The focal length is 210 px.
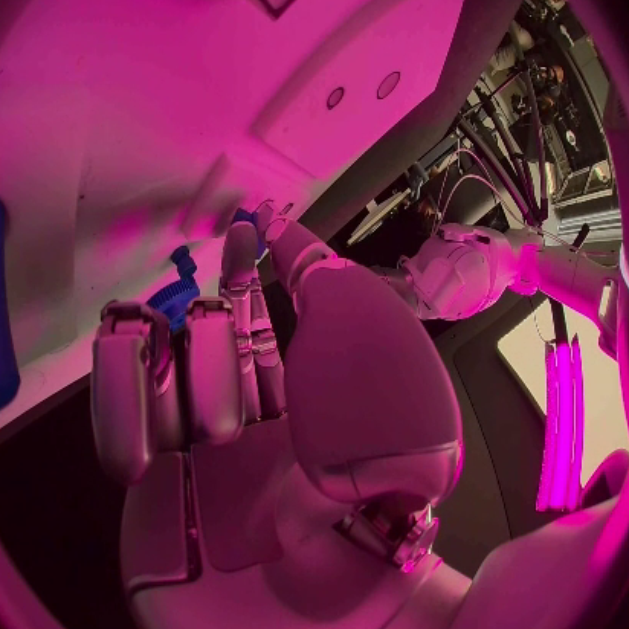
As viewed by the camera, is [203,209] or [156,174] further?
[203,209]

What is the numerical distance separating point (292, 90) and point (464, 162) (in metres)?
1.43

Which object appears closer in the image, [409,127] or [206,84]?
[206,84]

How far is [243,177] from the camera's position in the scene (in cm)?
10.0

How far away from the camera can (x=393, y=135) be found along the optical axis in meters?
0.22

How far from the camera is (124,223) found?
66 millimetres

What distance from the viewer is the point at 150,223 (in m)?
0.08

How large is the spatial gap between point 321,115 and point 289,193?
0.07m

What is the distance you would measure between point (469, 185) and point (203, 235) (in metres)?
1.46

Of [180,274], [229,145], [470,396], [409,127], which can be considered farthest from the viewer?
[470,396]

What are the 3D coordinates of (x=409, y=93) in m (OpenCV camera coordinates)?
(0.090, -0.154, 0.131)

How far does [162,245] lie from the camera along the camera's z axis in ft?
0.33

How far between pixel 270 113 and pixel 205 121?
0.03 meters

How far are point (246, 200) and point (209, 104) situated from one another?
0.06 metres

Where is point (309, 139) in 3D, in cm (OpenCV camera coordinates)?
(-0.2, -8.6, 10.9)

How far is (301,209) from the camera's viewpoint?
0.22 meters

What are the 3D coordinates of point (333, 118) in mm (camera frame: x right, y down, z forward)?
(14, -96, 104)

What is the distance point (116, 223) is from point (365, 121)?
0.570ft

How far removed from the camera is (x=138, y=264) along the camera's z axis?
0.09 metres

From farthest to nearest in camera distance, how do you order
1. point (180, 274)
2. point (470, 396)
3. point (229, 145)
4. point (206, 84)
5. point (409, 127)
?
1. point (470, 396)
2. point (409, 127)
3. point (180, 274)
4. point (229, 145)
5. point (206, 84)

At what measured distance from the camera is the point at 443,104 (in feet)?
0.73

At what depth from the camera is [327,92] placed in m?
0.08

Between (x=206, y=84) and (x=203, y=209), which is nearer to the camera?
(x=206, y=84)
